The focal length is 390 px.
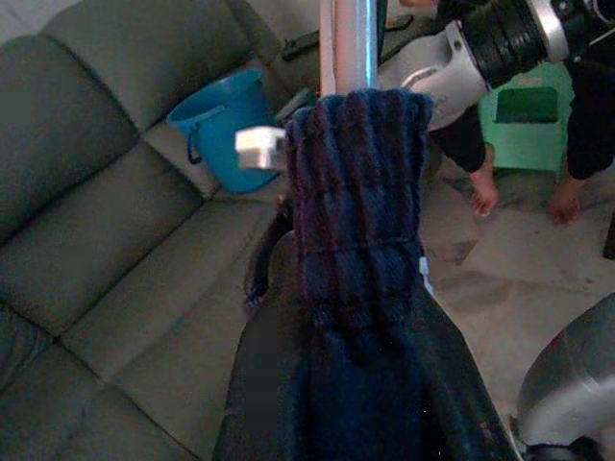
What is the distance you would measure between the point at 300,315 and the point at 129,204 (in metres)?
0.98

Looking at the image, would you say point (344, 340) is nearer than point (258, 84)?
Yes

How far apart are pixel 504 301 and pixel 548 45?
82.5cm

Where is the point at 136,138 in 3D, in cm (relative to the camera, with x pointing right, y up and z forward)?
(-45.8, 23.5, 101.2)

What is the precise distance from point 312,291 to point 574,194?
1168mm

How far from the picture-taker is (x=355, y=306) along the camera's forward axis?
0.06 metres

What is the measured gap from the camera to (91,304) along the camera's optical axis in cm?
88.6

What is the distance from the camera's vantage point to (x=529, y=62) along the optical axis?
0.835 feet

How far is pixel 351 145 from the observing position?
0.06 m

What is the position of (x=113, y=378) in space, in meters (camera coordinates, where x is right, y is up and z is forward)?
(-0.365, -0.278, 0.708)

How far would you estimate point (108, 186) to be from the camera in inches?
36.96

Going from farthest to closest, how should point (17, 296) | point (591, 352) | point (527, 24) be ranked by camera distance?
point (17, 296) → point (591, 352) → point (527, 24)

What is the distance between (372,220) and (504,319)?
3.238 ft

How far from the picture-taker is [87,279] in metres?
0.88

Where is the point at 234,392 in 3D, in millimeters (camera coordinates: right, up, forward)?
(-13, -28, 66)

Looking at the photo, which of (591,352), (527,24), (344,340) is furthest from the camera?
(591,352)

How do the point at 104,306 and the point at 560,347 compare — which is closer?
the point at 560,347

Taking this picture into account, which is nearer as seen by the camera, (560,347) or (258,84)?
(560,347)

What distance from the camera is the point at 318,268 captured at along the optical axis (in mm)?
63

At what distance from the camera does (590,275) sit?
0.93 m

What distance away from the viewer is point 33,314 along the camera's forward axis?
84.9 cm

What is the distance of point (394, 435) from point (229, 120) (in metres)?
0.89

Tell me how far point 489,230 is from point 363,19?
3.805 ft
